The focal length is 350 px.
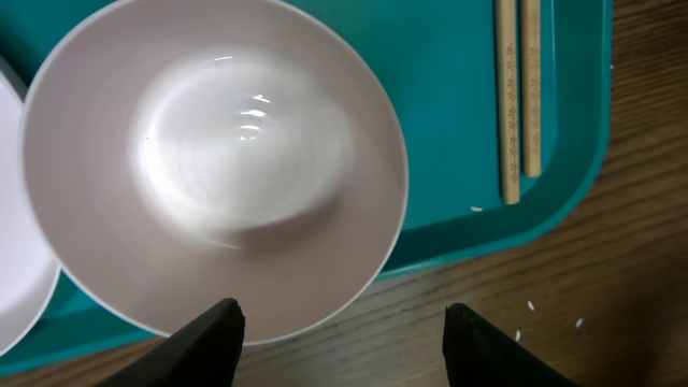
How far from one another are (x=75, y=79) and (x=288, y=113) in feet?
0.240

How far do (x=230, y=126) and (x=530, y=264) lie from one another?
0.171m

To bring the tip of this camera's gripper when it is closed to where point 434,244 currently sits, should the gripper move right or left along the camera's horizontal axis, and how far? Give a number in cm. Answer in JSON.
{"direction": "right", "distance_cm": 4.4}

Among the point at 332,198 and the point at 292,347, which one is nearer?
the point at 332,198

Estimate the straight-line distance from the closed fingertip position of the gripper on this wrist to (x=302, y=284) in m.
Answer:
0.051

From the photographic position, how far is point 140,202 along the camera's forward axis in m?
0.145

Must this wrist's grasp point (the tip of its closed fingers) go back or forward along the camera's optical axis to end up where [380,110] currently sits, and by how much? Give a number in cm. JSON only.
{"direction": "forward", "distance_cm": 2.2}

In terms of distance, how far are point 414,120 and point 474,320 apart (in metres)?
0.101

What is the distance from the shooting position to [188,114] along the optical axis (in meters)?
0.146

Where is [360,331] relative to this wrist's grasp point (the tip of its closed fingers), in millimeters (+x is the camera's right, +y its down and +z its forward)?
(10, 43, 99)

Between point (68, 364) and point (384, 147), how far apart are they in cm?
20.1

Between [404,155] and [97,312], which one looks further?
[97,312]

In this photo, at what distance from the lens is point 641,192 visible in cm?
18.4

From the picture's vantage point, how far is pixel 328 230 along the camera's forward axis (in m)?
0.155

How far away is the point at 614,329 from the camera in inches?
8.30

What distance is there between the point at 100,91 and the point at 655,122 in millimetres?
244

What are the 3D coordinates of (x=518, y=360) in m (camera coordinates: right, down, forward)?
(0.032, 0.030, 0.063)

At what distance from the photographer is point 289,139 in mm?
153

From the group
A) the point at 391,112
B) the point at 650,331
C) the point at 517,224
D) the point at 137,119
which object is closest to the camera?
the point at 391,112

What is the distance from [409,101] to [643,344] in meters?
0.217

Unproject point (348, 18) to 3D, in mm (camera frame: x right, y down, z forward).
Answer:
(2, -73, 145)

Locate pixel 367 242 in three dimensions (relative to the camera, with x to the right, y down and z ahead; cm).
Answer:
(0.8, 1.8, 13.5)

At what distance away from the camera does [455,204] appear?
0.174m

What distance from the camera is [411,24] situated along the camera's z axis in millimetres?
147

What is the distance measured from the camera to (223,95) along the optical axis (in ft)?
0.476

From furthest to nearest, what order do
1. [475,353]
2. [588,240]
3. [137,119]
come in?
1. [588,240]
2. [137,119]
3. [475,353]

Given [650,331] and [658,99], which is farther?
[650,331]
